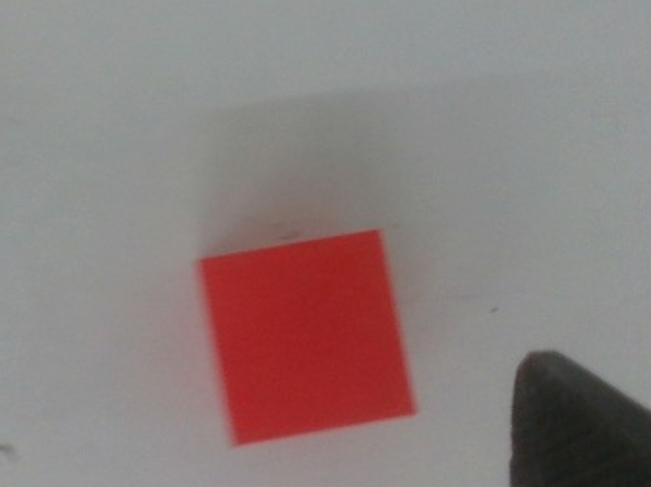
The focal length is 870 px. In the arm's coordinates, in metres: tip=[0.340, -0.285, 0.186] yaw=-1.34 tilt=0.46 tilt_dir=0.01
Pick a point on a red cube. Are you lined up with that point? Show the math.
Red cube: pixel (306, 335)
Spot straight below the gripper: (196, 349)
Gap right in the image ≈ 0.026 m
Gap up in the image ≈ 0.006 m
Image right, in the arm's axes = (cos(yaw), sin(yaw)) = (cos(-1.34), sin(-1.34)) = (0.229, -0.973)
Image up, in the arm's axes = (-sin(yaw), cos(yaw)) = (0.973, 0.229)
Move = gap right · image right + gap up · image up = 0.026 · (0.229, -0.973) + 0.006 · (0.973, 0.229) = (0.012, -0.024) m
Target = tip + move = (0.340, -0.285) + (0.012, -0.024) = (0.352, -0.309) m
Length of the move = √(0.012² + (-0.024)²) = 0.027 m
Lined up (within 0.02 m)? 0.027 ≥ 0.02, so no
